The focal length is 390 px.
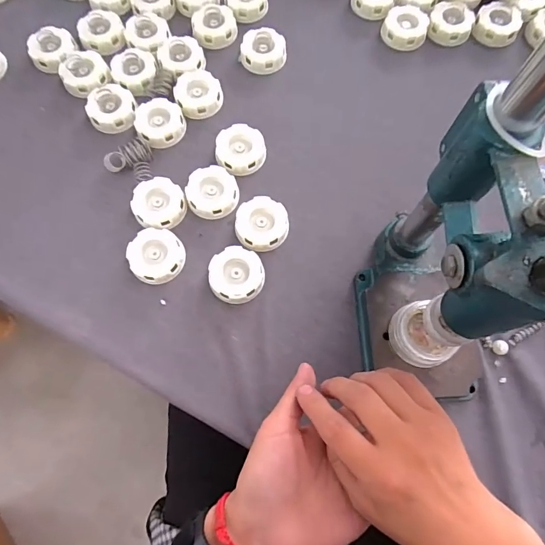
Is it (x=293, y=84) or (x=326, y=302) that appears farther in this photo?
(x=293, y=84)

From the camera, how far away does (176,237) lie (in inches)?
17.59

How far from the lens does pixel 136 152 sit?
0.477m

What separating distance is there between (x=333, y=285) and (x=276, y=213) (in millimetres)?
108

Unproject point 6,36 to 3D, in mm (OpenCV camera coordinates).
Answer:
(-378, -334, 547)

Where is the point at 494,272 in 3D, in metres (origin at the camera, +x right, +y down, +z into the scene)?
(0.120, 0.000, 0.208)

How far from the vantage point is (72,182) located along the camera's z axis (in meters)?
0.494

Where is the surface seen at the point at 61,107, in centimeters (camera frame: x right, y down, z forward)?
(-28.2, -22.1, 51.4)

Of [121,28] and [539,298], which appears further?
[121,28]

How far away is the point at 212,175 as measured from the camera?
46.9cm

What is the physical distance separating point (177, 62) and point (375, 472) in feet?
1.757

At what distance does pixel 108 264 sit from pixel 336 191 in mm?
290

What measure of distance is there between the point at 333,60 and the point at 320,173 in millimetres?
184

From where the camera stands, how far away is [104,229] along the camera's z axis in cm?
47.0

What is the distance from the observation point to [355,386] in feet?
0.832

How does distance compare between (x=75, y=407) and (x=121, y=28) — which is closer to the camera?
(x=121, y=28)

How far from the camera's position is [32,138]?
501 mm

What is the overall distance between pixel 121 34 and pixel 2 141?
0.708 ft

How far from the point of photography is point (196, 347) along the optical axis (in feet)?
1.383

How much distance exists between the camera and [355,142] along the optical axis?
518 millimetres

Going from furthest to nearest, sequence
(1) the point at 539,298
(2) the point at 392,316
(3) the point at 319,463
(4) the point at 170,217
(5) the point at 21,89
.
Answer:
(5) the point at 21,89 → (4) the point at 170,217 → (2) the point at 392,316 → (3) the point at 319,463 → (1) the point at 539,298

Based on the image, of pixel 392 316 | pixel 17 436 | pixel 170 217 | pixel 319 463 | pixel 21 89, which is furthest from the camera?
pixel 17 436

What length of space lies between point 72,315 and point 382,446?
1.148 feet
